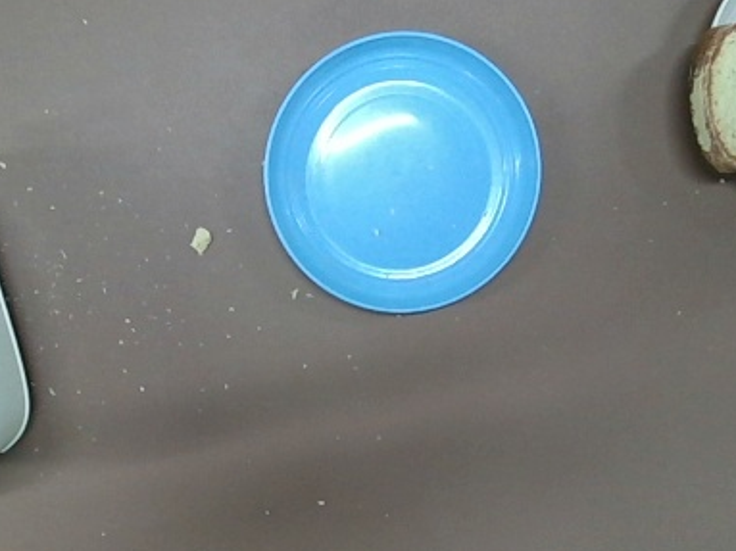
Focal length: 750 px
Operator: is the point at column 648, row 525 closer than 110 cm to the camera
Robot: yep
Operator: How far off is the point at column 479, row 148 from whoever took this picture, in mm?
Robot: 554 mm
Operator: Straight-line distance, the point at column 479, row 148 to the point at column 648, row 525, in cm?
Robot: 33 cm
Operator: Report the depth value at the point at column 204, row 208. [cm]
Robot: 55 cm
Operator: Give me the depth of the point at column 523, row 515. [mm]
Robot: 595 mm
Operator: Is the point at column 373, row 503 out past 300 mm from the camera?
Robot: yep
